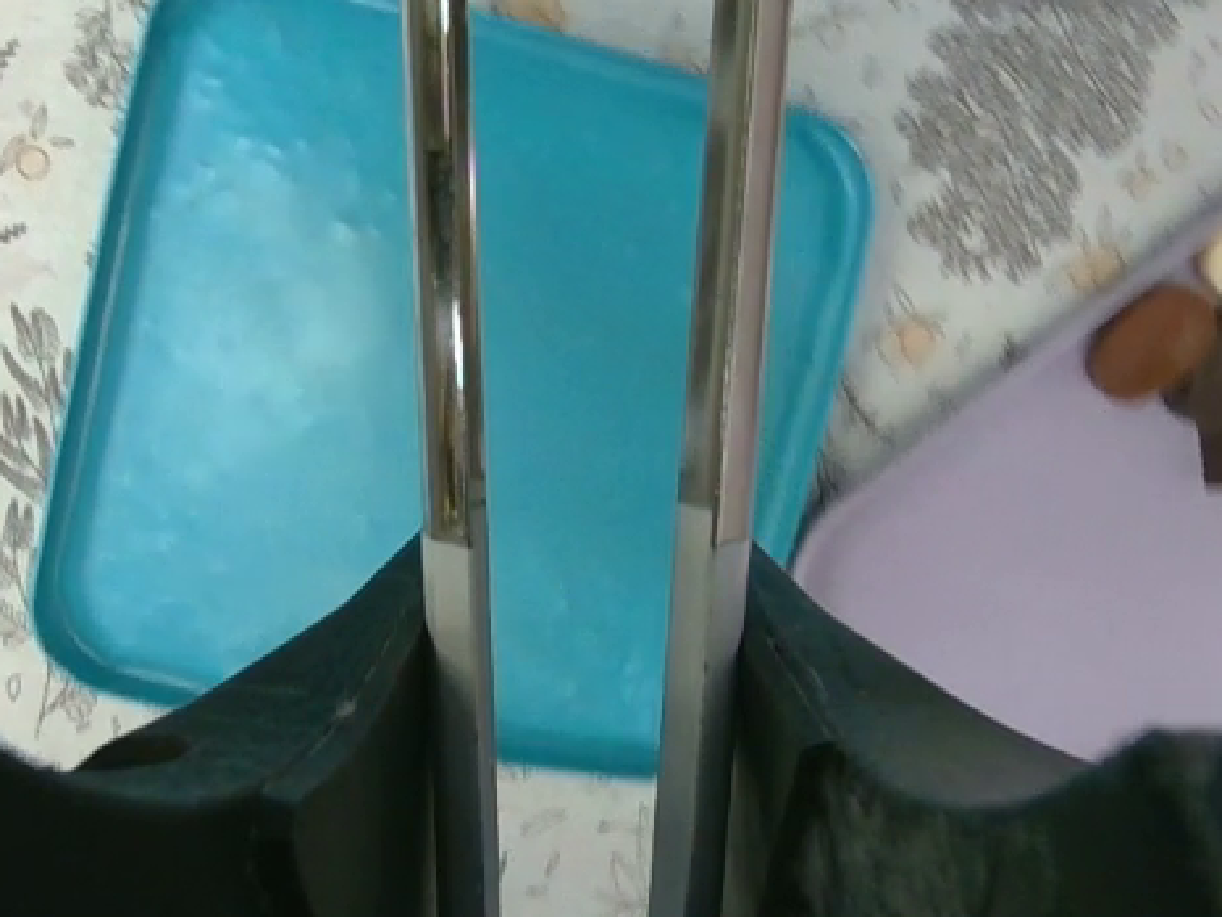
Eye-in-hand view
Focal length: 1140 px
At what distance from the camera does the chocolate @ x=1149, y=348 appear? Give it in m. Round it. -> 0.30 m
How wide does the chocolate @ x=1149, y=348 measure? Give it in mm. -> 25 mm
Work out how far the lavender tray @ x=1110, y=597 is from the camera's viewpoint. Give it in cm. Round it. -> 33 cm
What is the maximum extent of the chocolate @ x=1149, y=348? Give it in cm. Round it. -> 4 cm
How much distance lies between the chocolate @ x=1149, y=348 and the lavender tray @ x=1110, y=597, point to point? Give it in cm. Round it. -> 8 cm
